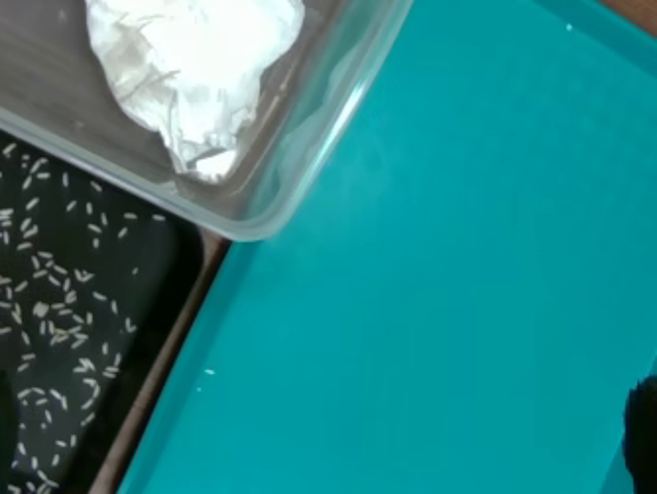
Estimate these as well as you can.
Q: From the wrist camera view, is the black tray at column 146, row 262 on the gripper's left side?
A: Yes
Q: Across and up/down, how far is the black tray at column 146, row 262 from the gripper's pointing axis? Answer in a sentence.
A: To center the black tray at column 146, row 262 on the tool axis, the gripper moves 94 mm left and 117 mm down.
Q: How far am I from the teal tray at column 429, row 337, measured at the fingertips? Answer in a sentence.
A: The Euclidean distance from the gripper fingertips to the teal tray at column 429, row 337 is 296 mm.
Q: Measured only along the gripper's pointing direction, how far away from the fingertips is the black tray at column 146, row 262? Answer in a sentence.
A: The forward offset of the black tray at column 146, row 262 from the gripper's fingertips along the tool axis is 210 mm.
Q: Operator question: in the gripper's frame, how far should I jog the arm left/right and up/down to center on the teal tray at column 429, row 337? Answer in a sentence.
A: The alignment correction needed for the teal tray at column 429, row 337 in the end effector's frame is 62 mm right and 180 mm down.
